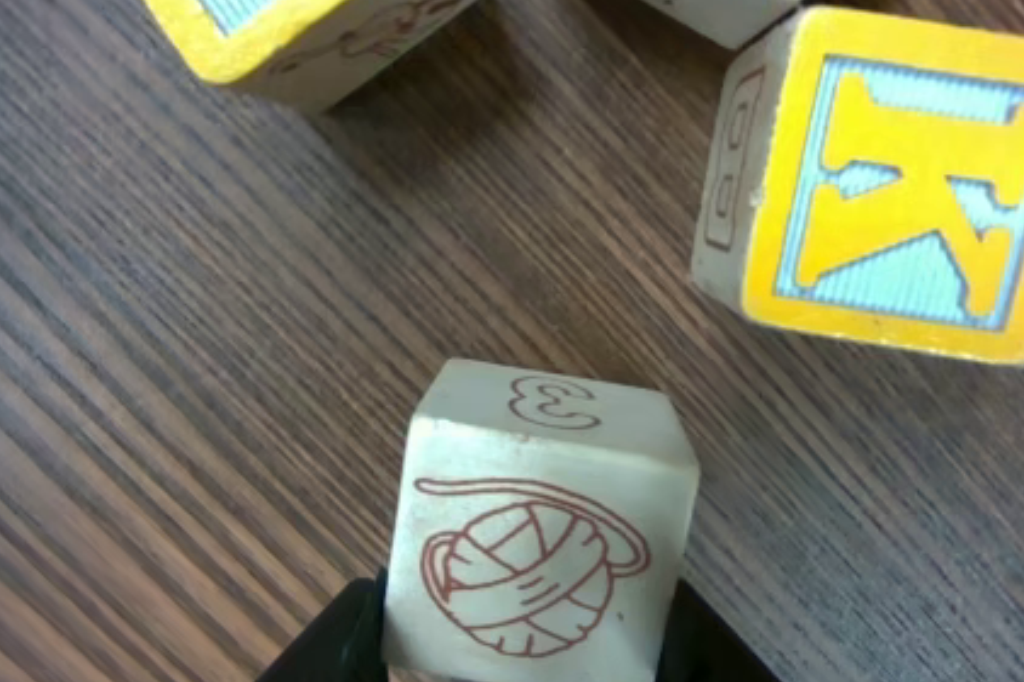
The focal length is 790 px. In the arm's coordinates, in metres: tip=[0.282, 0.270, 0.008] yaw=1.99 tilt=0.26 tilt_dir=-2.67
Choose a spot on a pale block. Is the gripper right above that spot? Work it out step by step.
Pale block: at (547, 491)
Spot straight below the gripper: (520, 616)
Gap right in the image: about 0.003 m
Gap up in the image: about 0.019 m
Image right, in the arm's axes = (cos(yaw), sin(yaw)) = (cos(1.99), sin(1.99)) = (-0.407, 0.913)
Image up, in the arm's axes = (-sin(yaw), cos(yaw)) = (-0.913, -0.407)
Move = gap right * image right + gap up * image up = 0.003 * (-0.407, 0.913) + 0.019 * (-0.913, -0.407) = (-0.019, -0.005) m
Target = tip + move = (0.282, 0.270) + (-0.019, -0.005) = (0.263, 0.265) m
Length of the move = sqrt((-0.019)^2 + (-0.005)^2) = 0.01965 m
Lined up (within 0.02 m)? 0.01965 < 0.02, so yes
